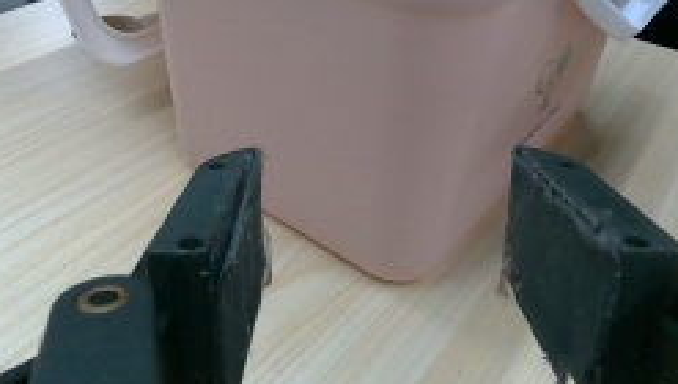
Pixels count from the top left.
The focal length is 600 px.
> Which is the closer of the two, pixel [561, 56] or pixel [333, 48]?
Pixel [333, 48].
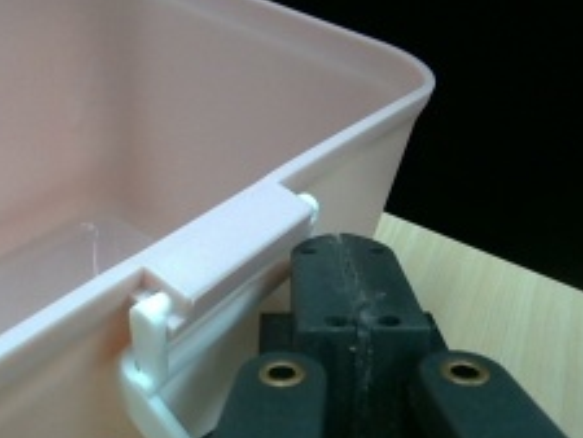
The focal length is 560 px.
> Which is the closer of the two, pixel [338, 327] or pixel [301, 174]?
Pixel [338, 327].
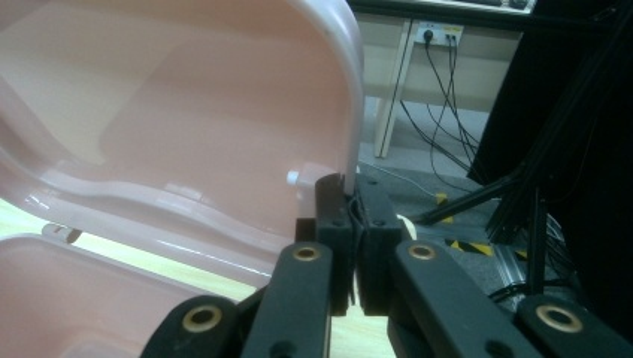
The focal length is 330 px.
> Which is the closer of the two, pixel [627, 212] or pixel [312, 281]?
Pixel [312, 281].
